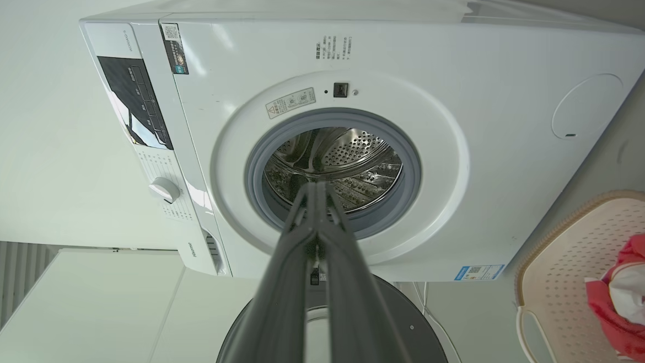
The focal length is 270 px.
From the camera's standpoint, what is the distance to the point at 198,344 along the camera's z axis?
3.805ft

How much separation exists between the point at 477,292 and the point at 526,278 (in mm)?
458

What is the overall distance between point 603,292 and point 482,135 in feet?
0.95

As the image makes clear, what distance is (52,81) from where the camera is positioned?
0.84 m

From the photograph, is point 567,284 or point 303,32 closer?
point 303,32

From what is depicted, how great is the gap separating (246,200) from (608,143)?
683 mm

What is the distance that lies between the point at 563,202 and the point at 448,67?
0.42 m

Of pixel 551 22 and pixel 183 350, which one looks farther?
pixel 183 350

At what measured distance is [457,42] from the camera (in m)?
0.36

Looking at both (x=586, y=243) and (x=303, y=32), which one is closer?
(x=303, y=32)

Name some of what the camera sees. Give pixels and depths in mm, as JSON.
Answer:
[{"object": "door", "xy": [420, 338], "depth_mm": 571}]

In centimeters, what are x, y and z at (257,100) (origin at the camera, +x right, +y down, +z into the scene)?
(-10.1, -12.5, 41.7)

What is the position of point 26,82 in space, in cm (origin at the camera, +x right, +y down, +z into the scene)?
(-99.6, -33.3, 83.2)

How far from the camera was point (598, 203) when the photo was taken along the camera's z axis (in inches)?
13.99

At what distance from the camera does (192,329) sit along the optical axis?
1200mm

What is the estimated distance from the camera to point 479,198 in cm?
54.8

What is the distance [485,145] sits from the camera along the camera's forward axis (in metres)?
0.47

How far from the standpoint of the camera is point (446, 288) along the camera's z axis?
109.3 cm
